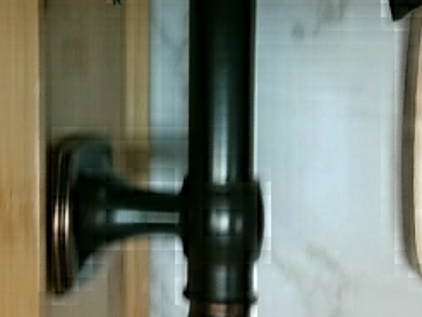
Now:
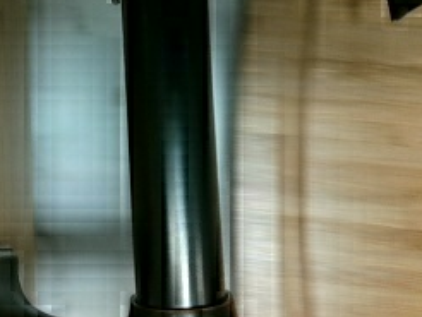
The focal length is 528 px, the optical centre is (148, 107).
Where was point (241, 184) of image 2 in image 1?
[414, 110]
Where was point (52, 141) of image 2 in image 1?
hidden
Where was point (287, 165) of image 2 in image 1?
out of view
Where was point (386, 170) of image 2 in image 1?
out of view
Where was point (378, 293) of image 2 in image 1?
out of view
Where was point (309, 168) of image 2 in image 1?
out of view
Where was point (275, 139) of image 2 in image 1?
out of view
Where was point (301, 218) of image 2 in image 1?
out of view
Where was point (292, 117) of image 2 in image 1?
out of view
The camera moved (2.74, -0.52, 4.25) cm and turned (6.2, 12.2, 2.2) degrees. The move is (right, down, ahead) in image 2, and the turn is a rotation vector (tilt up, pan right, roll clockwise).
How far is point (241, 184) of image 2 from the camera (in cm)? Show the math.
In image 1: (414, 110)
Lens distortion: small
With the camera's turn undone = (414, 110) rotated by (-6.2, -12.2, -2.2) degrees = (287, 158)
Shift in x = 287 - 241 = 46 px
Pixels from centre = 287 - 148 = 139 px
Depth = (focal length × move right - pixels from centre × move ahead) / shift = (528 × 2.74 - 139 × 4.25) / 46 = (1446.72 - 590.75) / 46 = 855.97 / 46 = 18.6 cm
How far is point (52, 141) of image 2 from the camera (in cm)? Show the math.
In image 1: hidden, so can't triangulate
Estimated depth ≈ 21.4 cm
